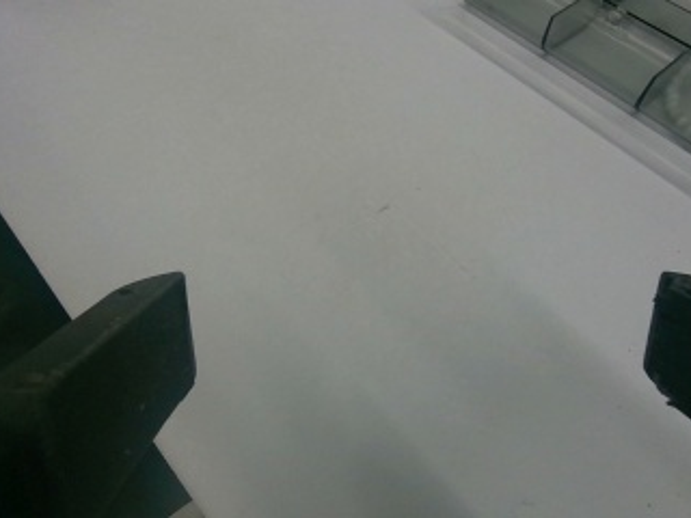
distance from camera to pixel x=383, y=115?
about 23.1 cm
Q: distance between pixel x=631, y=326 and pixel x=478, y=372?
about 6.4 cm
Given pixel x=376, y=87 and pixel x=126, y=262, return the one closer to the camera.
pixel x=126, y=262
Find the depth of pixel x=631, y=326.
about 17.3 cm
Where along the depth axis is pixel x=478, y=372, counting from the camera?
about 16.6 cm
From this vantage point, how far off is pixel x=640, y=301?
about 17.8 cm
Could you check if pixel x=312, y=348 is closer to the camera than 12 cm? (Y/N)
N
